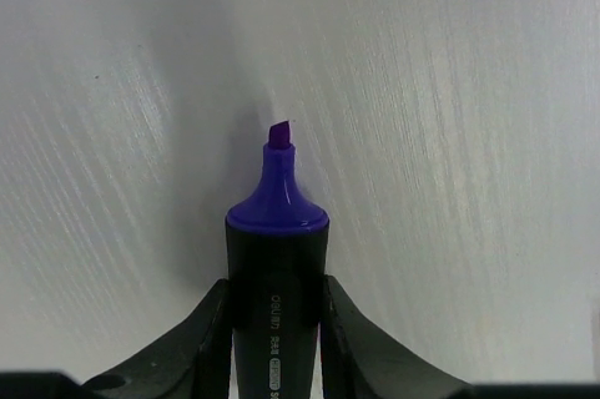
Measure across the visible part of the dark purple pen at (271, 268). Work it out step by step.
Actual size ≈ 2.6 cm
Edges: (228, 268), (323, 268)
Apparent size = 323 − 228 = 95 px
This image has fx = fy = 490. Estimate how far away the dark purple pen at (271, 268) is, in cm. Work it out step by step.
Distance from the camera = focal length × actual size / apparent size = 490 × 2.6 / 95 = 13.4 cm
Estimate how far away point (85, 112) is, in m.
0.12
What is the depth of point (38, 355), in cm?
16.0
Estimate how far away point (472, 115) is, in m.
0.13
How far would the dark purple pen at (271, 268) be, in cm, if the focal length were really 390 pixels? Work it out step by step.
Distance from the camera = focal length × actual size / apparent size = 390 × 2.6 / 95 = 10.7 cm
